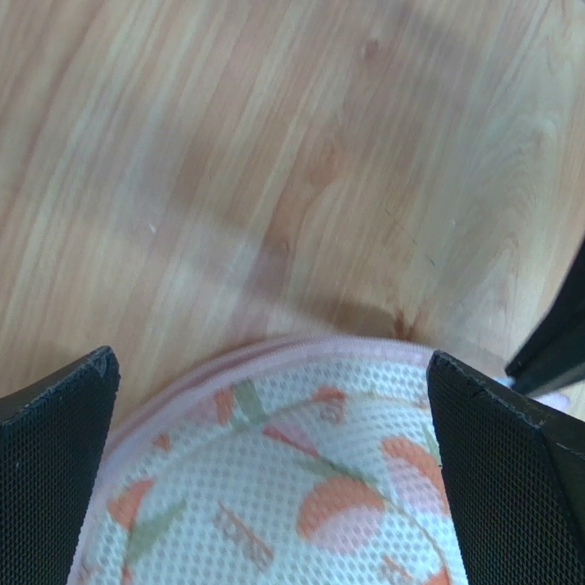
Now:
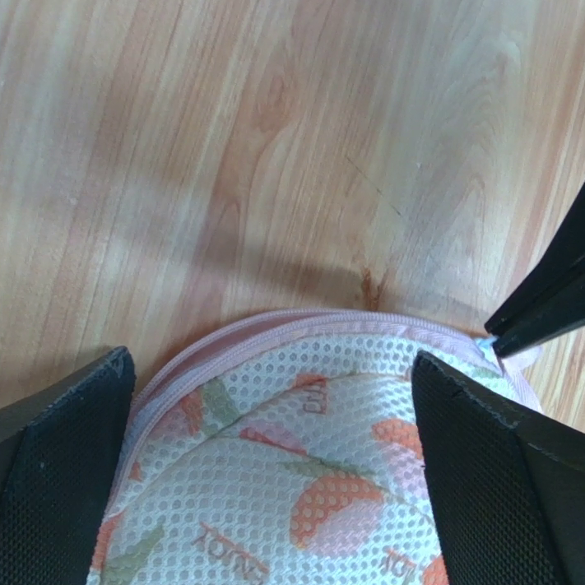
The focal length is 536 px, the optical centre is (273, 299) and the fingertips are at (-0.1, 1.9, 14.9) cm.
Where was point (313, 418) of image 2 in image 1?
[329, 426]
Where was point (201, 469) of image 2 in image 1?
[225, 455]
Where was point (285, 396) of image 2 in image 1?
[306, 404]
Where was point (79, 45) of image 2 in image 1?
[171, 111]
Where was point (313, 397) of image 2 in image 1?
[330, 408]
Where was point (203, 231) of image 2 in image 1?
[255, 263]
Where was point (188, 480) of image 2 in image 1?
[212, 463]
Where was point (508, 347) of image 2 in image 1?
[524, 389]
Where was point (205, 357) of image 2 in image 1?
[242, 361]
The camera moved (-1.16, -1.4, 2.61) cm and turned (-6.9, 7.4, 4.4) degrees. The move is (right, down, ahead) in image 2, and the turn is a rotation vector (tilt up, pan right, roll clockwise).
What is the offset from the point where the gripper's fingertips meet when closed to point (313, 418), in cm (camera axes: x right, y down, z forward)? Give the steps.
In image 1: (329, 426)
Lens distortion: small
Corrected for the turn = (329, 426) rotated by (6.9, -7.4, -4.4) degrees = (266, 357)
Parallax in y = 357 - 418 = -61 px
Pixels from centre = 357 - 299 = 58 px
Depth = (focal length * move down - pixels from centre * move ahead) / parallax = (536 * (-1.4) - 58 * 2.61) / (-61) = (-750.4 - 151.38) / (-61) = -901.78 / (-61) = 14.8 cm
Right of the camera = (x - centre x) * depth / focal length = (313 - 273) * 14.8 / 536 = 1.1 cm
Down from the camera = (y - centre y) * depth / focal length = (418 - 299) * 14.8 / 536 = 3.3 cm
Offset = (right, down, depth) - fingertips = (1.1, 3.3, 14.8) - (-0.1, 1.9, 14.9) = (1.2, 1.4, -0.1) cm
If I closed now, would that point be between the fingertips? yes
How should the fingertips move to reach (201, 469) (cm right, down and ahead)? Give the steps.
In image 1: (225, 455)
Lens distortion: small
Corrected for the turn = (225, 455) rotated by (6.9, -7.4, -4.4) degrees = (166, 395)
Parallax in y = 395 - 469 = -74 px
Pixels from centre = 395 - 299 = 96 px
Depth = (focal length * move down - pixels from centre * move ahead) / parallax = (536 * (-1.4) - 96 * 2.61) / (-74) = (-750.4 - 250.56) / (-74) = -1000.96 / (-74) = 13.5 cm
Right of the camera = (x - centre x) * depth / focal length = (201 - 273) * 13.5 / 536 = -1.8 cm
Down from the camera = (y - centre y) * depth / focal length = (469 - 299) * 13.5 / 536 = 4.3 cm
Offset = (right, down, depth) - fingertips = (-1.8, 4.3, 13.5) - (-0.1, 1.9, 14.9) = (-1.7, 2.4, -1.4) cm
If I closed now, would that point be between the fingertips? maybe
